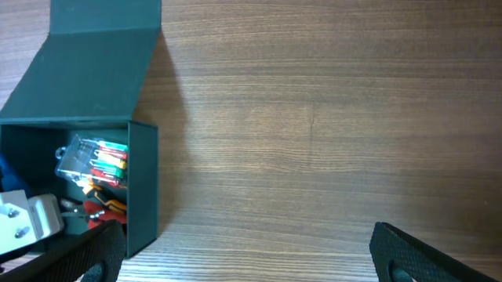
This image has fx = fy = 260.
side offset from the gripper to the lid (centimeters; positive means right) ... -24.7
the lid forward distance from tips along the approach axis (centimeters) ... 29.6
